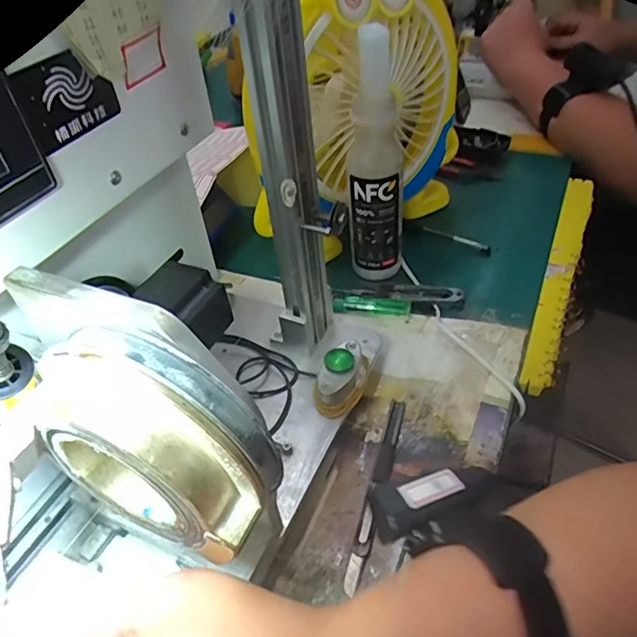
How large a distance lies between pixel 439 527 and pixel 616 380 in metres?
1.242

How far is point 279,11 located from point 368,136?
0.581ft

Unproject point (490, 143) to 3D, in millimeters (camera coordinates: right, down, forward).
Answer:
(231, -235, 683)

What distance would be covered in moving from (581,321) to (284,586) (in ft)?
3.531

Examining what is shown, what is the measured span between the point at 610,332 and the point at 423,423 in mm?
975

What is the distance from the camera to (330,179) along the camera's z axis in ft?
1.678

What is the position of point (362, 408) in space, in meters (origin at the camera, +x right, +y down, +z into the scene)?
(0.036, 0.074, 0.418)

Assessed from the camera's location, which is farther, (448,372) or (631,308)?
(631,308)

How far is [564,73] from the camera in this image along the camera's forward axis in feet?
2.214

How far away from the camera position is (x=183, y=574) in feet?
0.787

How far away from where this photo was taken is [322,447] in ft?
1.223

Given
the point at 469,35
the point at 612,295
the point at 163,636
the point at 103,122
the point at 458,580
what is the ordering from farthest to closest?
the point at 612,295, the point at 469,35, the point at 103,122, the point at 458,580, the point at 163,636

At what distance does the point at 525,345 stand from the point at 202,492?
0.330 meters

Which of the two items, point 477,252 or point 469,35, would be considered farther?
point 469,35

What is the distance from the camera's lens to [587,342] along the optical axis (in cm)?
124.0

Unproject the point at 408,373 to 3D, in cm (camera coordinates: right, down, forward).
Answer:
(7.7, 4.7, 43.4)

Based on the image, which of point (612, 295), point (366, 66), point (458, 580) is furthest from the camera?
point (612, 295)

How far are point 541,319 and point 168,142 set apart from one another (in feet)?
1.120

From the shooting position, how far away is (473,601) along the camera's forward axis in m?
0.231

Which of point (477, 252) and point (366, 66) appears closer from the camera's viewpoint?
point (366, 66)

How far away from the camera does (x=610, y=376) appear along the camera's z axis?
1304 millimetres

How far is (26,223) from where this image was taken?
260 mm

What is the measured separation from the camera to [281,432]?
386mm
